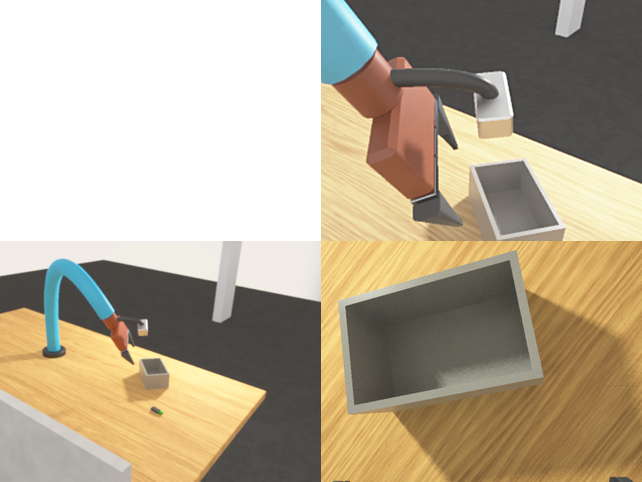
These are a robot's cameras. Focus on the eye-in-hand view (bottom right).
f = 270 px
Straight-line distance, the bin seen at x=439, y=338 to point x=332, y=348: 10.7 cm.
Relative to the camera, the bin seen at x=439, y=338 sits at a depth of 22.3 cm.
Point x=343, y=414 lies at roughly 23.5 cm from the camera.
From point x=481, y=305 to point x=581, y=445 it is 13.2 cm.
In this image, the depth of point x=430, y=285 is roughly 17.8 cm.
